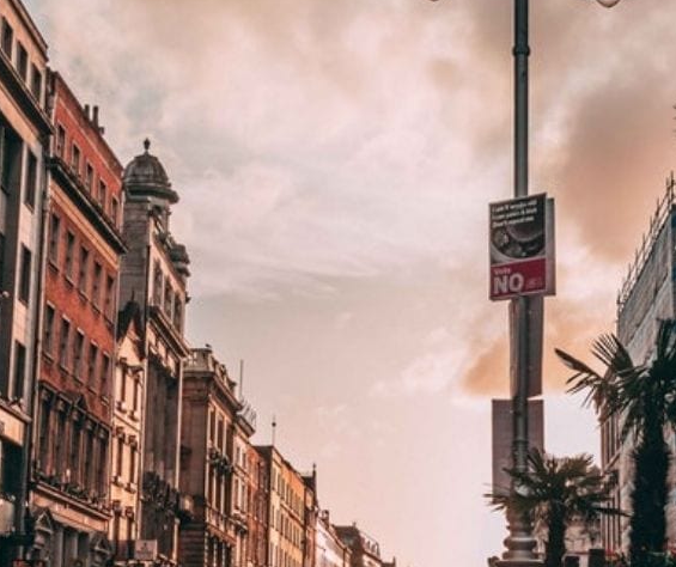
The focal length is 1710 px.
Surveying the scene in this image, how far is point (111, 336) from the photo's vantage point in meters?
66.8

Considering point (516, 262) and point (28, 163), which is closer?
point (516, 262)

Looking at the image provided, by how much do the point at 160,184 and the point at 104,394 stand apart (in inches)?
600

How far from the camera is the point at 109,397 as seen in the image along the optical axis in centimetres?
6615

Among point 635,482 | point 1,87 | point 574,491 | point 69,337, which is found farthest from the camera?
point 69,337

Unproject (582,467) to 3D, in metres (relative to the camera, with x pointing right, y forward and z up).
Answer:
(5.13, 36.03, -3.86)

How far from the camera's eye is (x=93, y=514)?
6277 cm

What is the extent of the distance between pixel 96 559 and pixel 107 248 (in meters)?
11.8

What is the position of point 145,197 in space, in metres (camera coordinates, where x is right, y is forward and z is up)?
(-8.65, 76.73, 3.84)

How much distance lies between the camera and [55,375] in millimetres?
57419

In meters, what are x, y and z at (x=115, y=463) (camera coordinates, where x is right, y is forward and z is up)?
(-8.83, 67.85, -7.14)

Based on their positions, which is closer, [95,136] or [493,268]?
[493,268]

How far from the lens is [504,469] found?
26.5m

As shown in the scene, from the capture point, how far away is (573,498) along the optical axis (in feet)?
116

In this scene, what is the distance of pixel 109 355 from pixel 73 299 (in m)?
6.46

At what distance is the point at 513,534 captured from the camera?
96.2 ft

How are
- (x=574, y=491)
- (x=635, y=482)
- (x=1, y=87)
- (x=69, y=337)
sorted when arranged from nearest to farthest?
(x=635, y=482) < (x=574, y=491) < (x=1, y=87) < (x=69, y=337)

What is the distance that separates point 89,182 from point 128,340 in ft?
30.7

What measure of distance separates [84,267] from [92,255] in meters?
1.22

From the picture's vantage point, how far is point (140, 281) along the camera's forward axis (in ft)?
242

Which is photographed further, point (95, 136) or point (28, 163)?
point (95, 136)

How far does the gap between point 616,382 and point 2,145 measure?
2965cm

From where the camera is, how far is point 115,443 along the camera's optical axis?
67599 mm
